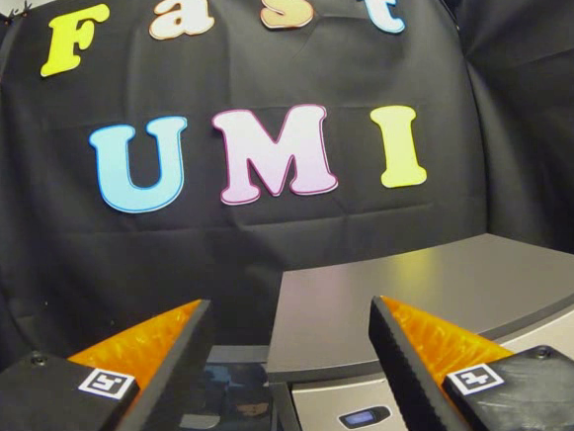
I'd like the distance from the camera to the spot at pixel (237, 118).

36.5 in

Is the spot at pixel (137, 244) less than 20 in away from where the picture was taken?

no

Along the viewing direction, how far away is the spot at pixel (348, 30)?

37.0 in

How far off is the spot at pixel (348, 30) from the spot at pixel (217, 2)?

19.3 in

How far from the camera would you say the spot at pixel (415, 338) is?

4.3 in

